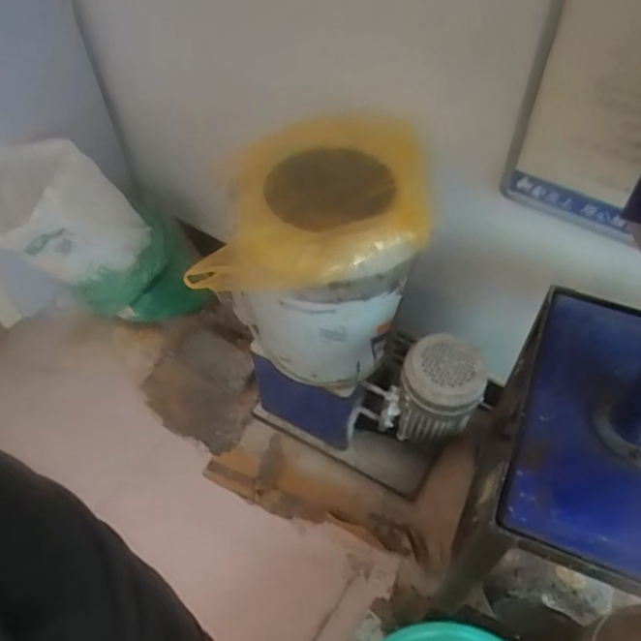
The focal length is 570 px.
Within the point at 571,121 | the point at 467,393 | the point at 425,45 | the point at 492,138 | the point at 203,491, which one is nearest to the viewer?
the point at 425,45

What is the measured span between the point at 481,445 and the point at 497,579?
363 mm

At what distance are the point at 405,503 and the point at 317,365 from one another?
20.14 inches

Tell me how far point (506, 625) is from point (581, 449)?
561mm

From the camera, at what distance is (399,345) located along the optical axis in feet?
4.83

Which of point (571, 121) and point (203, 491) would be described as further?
point (203, 491)

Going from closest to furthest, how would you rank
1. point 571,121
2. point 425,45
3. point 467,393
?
point 425,45 → point 571,121 → point 467,393

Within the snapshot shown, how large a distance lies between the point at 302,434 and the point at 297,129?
863mm

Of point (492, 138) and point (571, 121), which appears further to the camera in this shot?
point (492, 138)

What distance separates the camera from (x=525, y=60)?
2.763 feet

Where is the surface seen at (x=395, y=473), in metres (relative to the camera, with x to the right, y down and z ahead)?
(0.199, 0.406, 1.496)

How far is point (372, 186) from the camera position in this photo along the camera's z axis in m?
0.98

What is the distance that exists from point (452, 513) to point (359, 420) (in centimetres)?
31.4

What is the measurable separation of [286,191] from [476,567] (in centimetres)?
70.7

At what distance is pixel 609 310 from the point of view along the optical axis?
884 millimetres

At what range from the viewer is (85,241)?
4.629ft

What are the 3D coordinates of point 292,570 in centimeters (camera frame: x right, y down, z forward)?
(-6.8, 61.8, 139.4)

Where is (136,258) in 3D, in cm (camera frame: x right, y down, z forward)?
(-57.4, -19.4, 175.7)

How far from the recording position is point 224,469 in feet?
5.08

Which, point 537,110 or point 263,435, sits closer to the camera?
point 537,110

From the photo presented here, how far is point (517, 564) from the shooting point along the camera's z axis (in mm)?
1071

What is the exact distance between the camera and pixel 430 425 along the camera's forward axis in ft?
4.16

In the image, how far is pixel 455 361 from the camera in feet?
3.85
